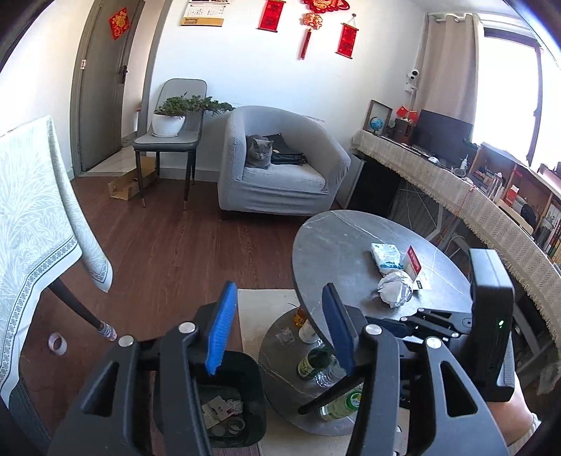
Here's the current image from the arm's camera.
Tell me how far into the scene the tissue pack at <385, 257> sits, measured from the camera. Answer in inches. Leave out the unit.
14.2
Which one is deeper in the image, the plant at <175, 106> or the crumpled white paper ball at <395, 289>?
plant
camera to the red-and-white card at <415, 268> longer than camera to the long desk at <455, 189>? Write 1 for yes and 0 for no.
0
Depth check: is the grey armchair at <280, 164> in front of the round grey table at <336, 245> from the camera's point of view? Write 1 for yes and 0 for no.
0
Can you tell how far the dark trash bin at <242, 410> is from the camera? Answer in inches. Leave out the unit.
18.4
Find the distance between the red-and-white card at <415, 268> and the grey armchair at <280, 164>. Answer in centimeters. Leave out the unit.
108.1
